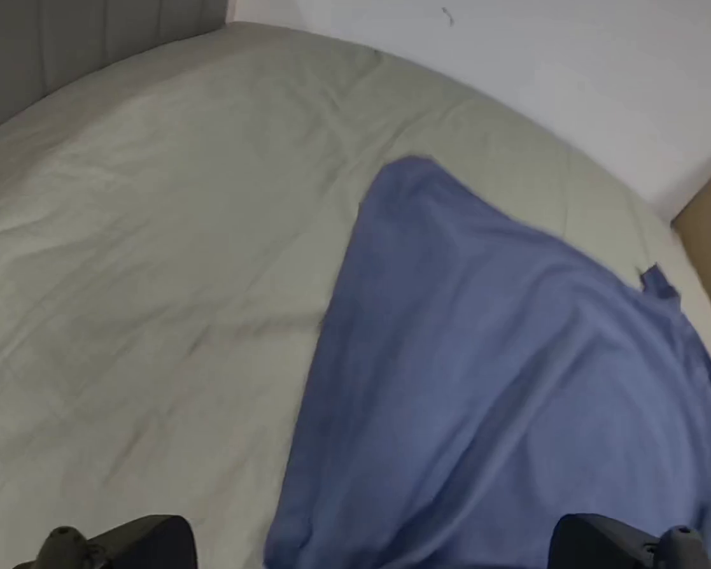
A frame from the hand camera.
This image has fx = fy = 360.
how far between the surface at x=454, y=126 and the surface at x=608, y=132 The Euclidean distance from the surface at x=454, y=126 to the surface at x=608, y=132 measures 63.3 centimetres.
checking depth order, the surface at x=608, y=132 or the surface at x=429, y=132 nearer the camera? Checking the surface at x=608, y=132 against the surface at x=429, y=132, the one with less depth is the surface at x=429, y=132.
Range to the surface at x=454, y=126? Measured from the camera, the surface at x=454, y=126 is 59.0 centimetres away.
The surface at x=391, y=303 or the surface at x=473, y=132, farther from camera? Of the two, the surface at x=391, y=303 and the surface at x=473, y=132, the farther is the surface at x=473, y=132.
